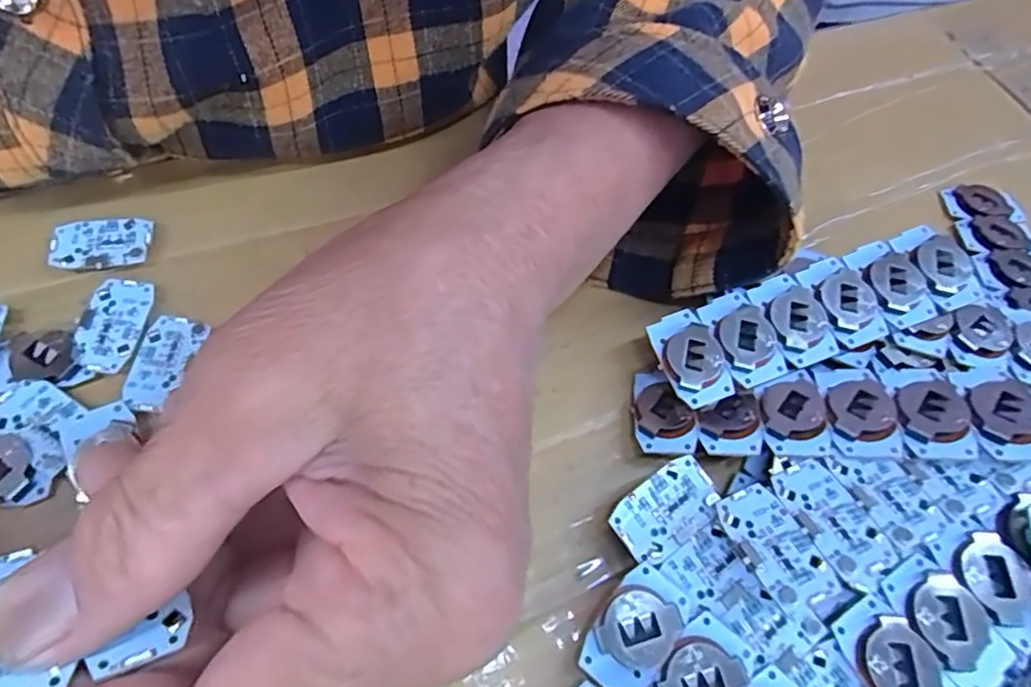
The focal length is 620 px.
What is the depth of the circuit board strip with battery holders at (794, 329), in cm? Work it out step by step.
Opposite edges: (661, 371), (968, 256)
Physical size ≈ 10.5 cm
Size in pixels = √((968 - 661)² + (371 - 256)²) = 328 px
Distance from the camera = focal length × physical size / size in pixels = 620 × 10.5 / 328 = 19.8 cm
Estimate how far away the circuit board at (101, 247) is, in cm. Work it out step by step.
Opposite edges: (47, 248), (153, 240)
Physical size ≈ 3.5 cm
Size in pixels = √((153 - 47)² + (248 - 240)²) = 106 px
Distance from the camera = focal length × physical size / size in pixels = 620 × 3.5 / 106 = 20.5 cm
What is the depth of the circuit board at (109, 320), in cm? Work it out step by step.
Opposite edges: (134, 280), (88, 371)
Physical size ≈ 3.1 cm
Size in pixels = √((134 - 88)² + (371 - 280)²) = 102 px
Distance from the camera = focal length × physical size / size in pixels = 620 × 3.1 / 102 = 18.8 cm
